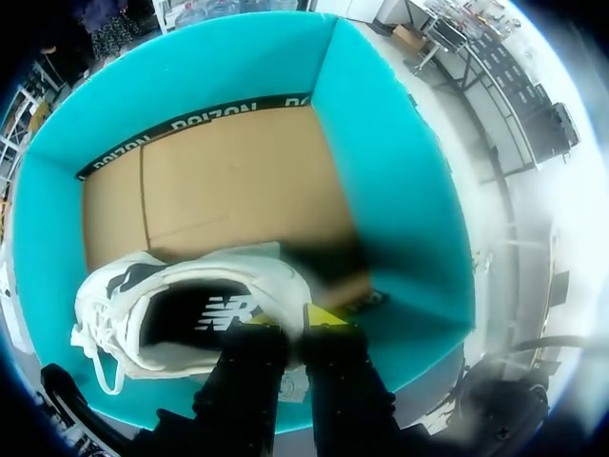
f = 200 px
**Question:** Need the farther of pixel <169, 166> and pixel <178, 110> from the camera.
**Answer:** pixel <169, 166>

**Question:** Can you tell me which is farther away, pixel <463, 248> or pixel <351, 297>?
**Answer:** pixel <351, 297>

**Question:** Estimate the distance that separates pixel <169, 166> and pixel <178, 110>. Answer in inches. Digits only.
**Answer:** 2.8

